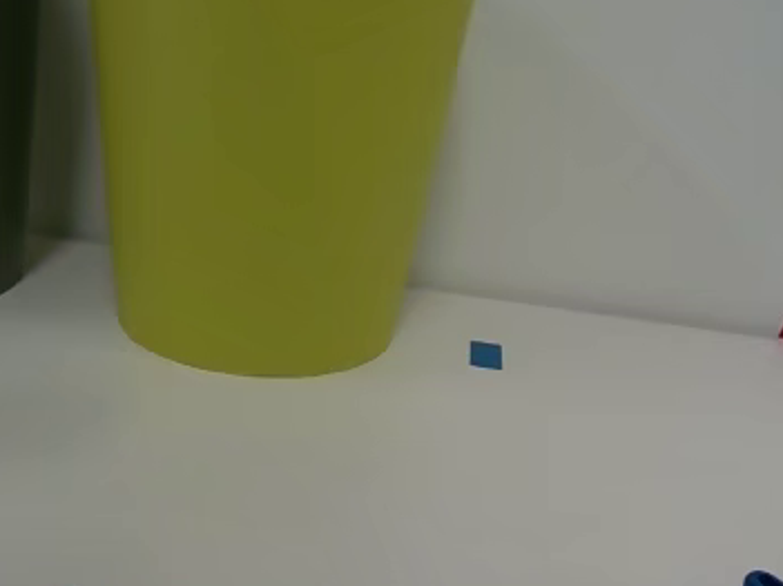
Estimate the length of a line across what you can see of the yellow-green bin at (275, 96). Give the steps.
Actual size ≈ 16.4 cm
Edge pixels: (98, 92), (435, 149)
Apparent size = √((435 − 98)² + (149 − 92)²) = 342 px
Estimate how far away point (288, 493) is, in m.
0.351
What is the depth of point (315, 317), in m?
0.437
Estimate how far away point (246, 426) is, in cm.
39.5
